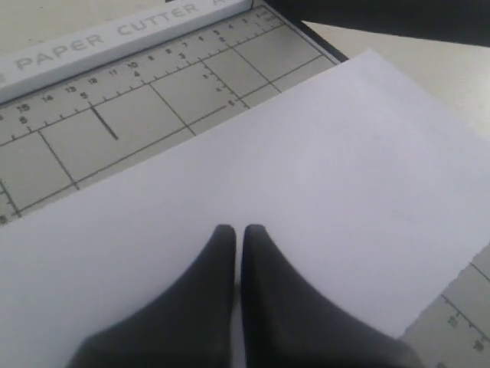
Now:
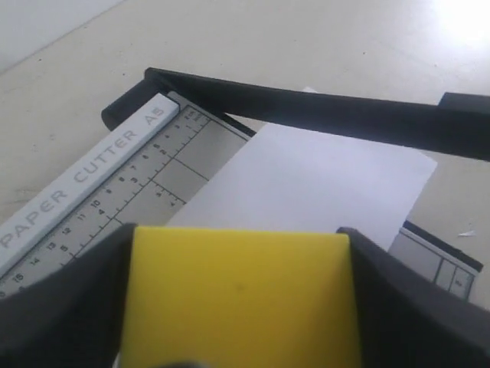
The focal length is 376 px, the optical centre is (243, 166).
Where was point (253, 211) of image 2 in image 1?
[312, 121]
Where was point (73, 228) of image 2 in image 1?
[100, 80]
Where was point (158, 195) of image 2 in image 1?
[205, 77]
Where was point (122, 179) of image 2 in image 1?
[168, 51]
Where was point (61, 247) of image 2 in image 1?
[81, 93]
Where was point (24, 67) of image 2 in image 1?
out of view
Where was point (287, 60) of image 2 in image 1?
hidden
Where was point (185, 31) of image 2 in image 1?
out of view
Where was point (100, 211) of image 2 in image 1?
[135, 74]
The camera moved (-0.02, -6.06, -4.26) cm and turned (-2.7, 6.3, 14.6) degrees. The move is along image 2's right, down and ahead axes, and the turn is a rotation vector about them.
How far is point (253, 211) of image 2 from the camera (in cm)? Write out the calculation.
Same point in image 1: (312, 121)
Lens distortion: small
With the camera's turn undone = (312, 121) rotated by (2.7, -6.3, -14.6) degrees = (255, 93)
Parallax in y = 93 - 211 = -118 px
Pixels from centre = 93 - 166 = -73 px
Depth = (focal length * move down - pixels from centre * move ahead) / parallax = (376 * (-6.06) - (-73) * (-4.26)) / (-118) = (-2278.56 - 310.98) / (-118) = -2589.54 / (-118) = 21.9 cm
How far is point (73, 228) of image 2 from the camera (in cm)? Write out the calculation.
Same point in image 1: (100, 80)
Lens distortion: small
With the camera's turn undone = (100, 80) rotated by (2.7, -6.3, -14.6) degrees = (28, 103)
Parallax in y = 103 - 228 = -125 px
Pixels from centre = 103 - 166 = -63 px
Depth = (focal length * move down - pixels from centre * move ahead) / parallax = (376 * (-6.06) - (-63) * (-4.26)) / (-125) = (-2278.56 - 268.38) / (-125) = -2546.94 / (-125) = 20.4 cm
